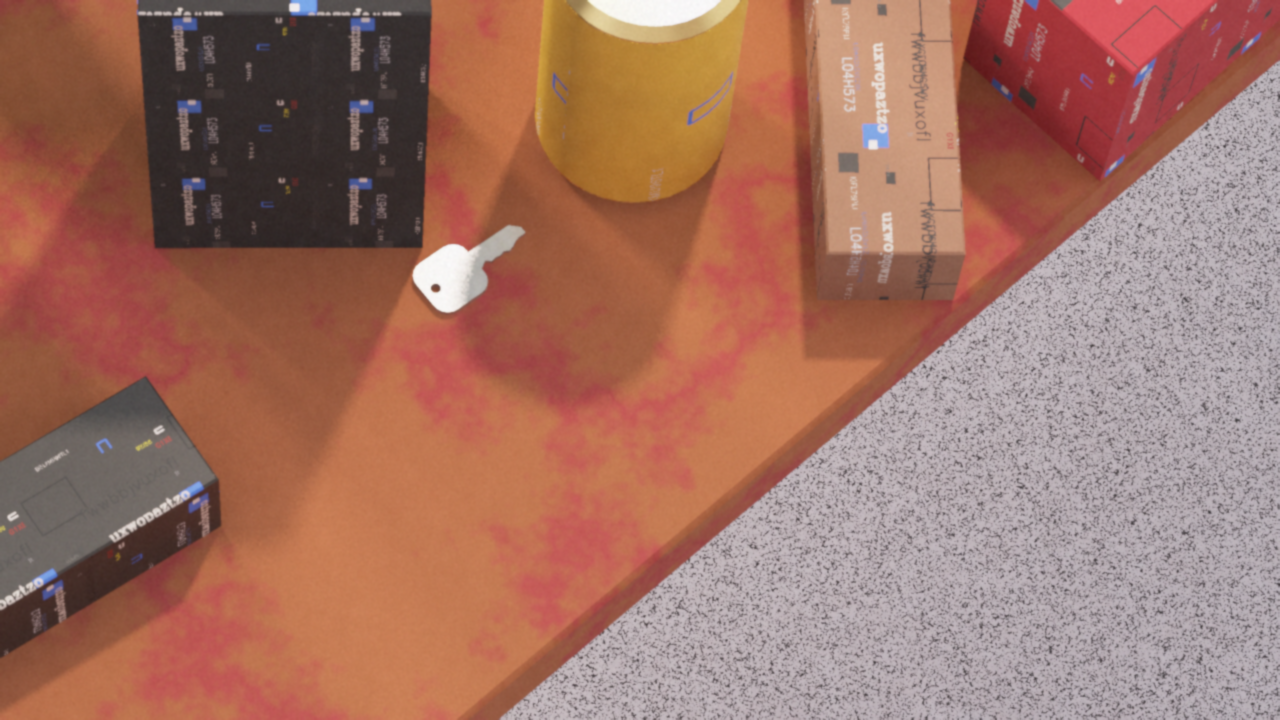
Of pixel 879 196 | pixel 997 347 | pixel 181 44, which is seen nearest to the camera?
pixel 181 44

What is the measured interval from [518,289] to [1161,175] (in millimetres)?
938

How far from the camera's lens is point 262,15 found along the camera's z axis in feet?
4.906

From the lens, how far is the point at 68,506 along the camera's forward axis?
155.7 centimetres

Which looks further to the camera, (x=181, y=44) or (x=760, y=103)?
(x=760, y=103)

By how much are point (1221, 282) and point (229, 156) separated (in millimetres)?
1016

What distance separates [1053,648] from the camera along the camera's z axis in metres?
2.411

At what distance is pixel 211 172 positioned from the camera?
62.62 inches

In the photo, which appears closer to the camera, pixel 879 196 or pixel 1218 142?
pixel 879 196

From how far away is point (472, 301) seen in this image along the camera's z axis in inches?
64.53

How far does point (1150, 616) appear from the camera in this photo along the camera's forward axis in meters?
2.421

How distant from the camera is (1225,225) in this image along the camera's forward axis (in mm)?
2515

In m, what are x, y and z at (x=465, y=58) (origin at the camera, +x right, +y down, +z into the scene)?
(-0.060, -0.104, 1.678)

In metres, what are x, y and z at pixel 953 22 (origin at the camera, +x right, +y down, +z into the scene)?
(0.109, -0.117, 1.695)

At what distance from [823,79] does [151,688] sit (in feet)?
0.999

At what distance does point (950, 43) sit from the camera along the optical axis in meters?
1.650

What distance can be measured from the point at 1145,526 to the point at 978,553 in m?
0.086
